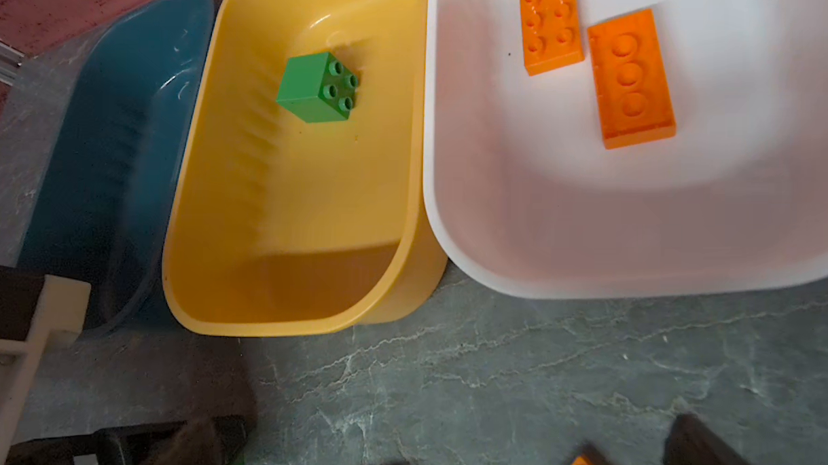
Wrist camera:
> For the orange brick at (x=634, y=103) to end up horizontally centred in the image, which way sideways does it need to move?
Left
> Going by the photo, to move the mustard yellow plastic tub at (x=303, y=247) to where the orange brick at (x=634, y=103) is, would you go right or left?
Right
> Which way in the image, up or down, should the robot move the mustard yellow plastic tub at (x=303, y=247) to put it at the orange brick at (x=634, y=103)?
Up
